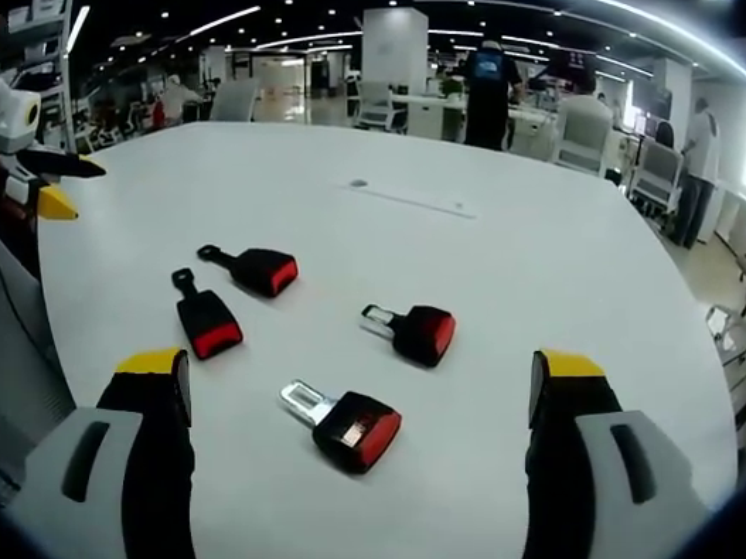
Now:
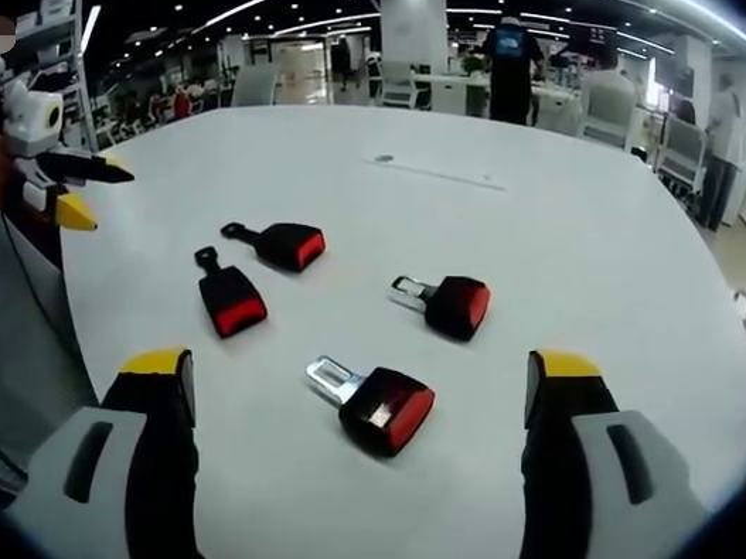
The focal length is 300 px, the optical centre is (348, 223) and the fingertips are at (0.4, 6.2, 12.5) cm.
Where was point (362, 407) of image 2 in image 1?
[334, 428]
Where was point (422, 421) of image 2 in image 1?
[390, 441]
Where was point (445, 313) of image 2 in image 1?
[412, 340]
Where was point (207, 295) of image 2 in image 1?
[185, 317]
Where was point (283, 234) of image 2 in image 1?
[258, 259]
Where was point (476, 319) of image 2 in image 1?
[441, 346]
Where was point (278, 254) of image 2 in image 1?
[253, 279]
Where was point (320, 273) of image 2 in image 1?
[293, 300]
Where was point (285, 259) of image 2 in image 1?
[259, 285]
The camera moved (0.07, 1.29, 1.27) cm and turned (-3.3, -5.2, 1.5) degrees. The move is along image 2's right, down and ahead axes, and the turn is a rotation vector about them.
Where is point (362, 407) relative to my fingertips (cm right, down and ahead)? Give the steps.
Match in image 1: (334, 428)
Lens distortion: too large to triangulate
Depth by eye ≈ 15.6 cm
Right of the camera ≈ 0.8 cm
Down from the camera ≈ 11.1 cm
Offset = (right, down, depth) − fingertips = (0.8, 11.1, 15.6) − (0.4, 6.2, 12.5) = (0.4, 4.9, 3.1) cm
Would the fingertips close on that exact spot? no
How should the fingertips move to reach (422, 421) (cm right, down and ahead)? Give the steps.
Match in image 1: (390, 441)
Lens distortion: too large to triangulate
Depth by eye ≈ 16.0 cm
Right of the camera ≈ 4.8 cm
Down from the camera ≈ 12.9 cm
Offset = (right, down, depth) − fingertips = (4.8, 12.9, 16.0) − (0.4, 6.2, 12.5) = (4.4, 6.7, 3.5) cm
Would the fingertips close on that exact spot? no
